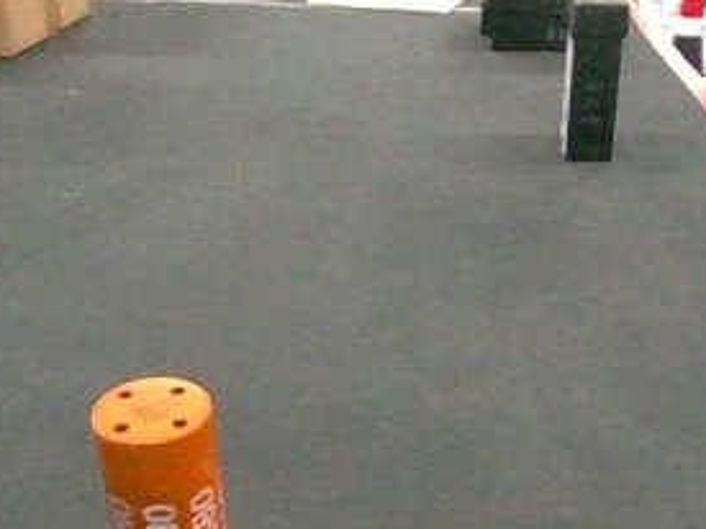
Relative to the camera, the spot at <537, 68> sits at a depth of 121.6 centimetres.
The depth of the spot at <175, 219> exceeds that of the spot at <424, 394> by 23.4 centimetres.
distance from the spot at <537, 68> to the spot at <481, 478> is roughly 81.7 centimetres
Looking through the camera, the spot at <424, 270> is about 70.6 centimetres away.
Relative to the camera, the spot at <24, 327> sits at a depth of 62.4 centimetres.
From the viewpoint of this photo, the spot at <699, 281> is 69.2 centimetres away.
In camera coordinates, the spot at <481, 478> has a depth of 48.3 centimetres.
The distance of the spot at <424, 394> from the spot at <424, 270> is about 16.5 centimetres.
